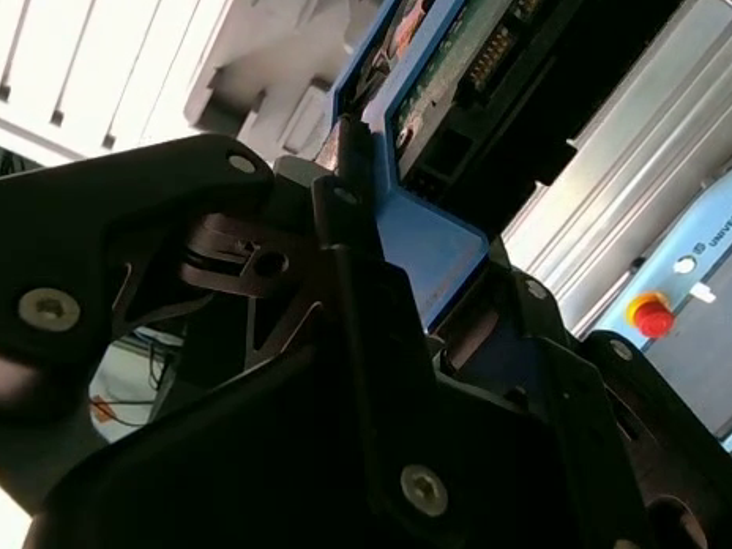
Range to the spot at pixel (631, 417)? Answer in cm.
11.1cm
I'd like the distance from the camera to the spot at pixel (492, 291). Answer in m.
0.130m
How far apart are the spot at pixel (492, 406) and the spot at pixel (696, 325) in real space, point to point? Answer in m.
0.527m
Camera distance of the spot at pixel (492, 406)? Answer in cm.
9.2cm
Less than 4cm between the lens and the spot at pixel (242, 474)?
no
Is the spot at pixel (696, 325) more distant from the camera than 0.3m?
yes
